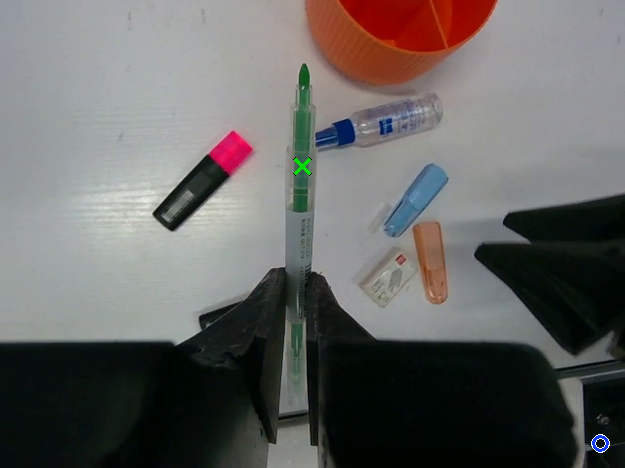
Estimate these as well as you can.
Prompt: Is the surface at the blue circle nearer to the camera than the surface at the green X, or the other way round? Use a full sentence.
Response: Looking at the surface at the green X and the surface at the blue circle, what sits nearer the lens is the surface at the green X.

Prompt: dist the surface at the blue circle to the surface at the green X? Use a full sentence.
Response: A straight line from the surface at the blue circle to the surface at the green X would be 51.9cm long.

